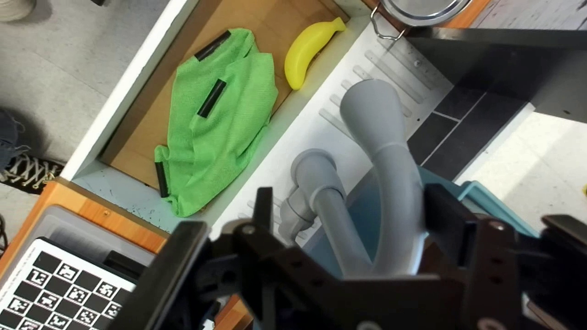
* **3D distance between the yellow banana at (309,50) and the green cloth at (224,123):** 13.6 cm
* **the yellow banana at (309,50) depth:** 40.7 cm
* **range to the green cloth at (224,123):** 40.5 cm
